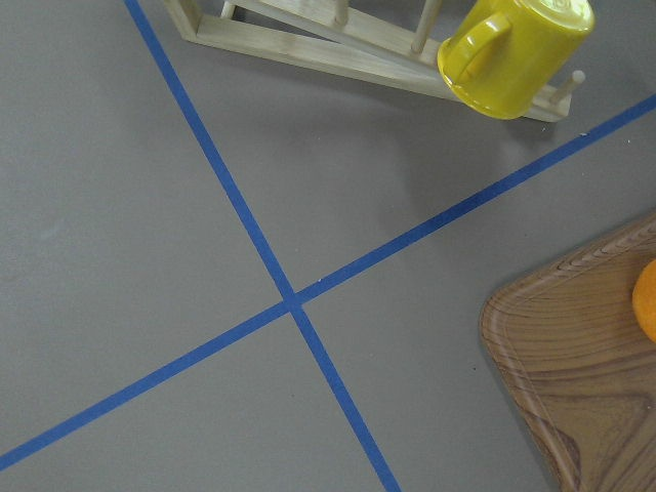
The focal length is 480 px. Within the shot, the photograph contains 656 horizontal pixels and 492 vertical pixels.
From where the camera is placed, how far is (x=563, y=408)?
0.344 meters

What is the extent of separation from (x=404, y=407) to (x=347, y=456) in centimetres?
5.6

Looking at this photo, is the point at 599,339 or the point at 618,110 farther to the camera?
the point at 618,110

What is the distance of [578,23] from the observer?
0.272 m

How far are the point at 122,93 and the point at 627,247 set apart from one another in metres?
0.413

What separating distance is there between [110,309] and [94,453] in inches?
4.32

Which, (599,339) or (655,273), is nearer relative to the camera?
(655,273)

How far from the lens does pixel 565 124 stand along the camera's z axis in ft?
1.244

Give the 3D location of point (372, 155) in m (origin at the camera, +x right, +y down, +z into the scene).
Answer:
(0.036, -0.074, 0.379)

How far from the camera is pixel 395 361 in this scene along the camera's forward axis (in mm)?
363

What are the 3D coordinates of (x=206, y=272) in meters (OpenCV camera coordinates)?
(-0.095, 0.019, 0.373)

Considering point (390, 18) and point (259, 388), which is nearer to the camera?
point (259, 388)

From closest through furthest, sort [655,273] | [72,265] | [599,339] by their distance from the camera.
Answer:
[655,273]
[599,339]
[72,265]

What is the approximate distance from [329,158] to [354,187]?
3.0 centimetres

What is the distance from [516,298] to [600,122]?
16.0 cm

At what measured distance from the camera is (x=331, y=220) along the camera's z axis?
37.5 cm

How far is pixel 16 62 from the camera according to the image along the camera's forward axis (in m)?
0.393

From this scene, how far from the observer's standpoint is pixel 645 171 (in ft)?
1.228

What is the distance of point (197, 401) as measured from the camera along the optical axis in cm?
36.4

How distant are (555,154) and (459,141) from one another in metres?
0.076

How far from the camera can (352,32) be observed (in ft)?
1.060

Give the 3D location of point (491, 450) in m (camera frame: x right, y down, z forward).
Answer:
(0.122, 0.151, 0.355)

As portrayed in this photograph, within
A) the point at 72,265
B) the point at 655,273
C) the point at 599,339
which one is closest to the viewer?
the point at 655,273
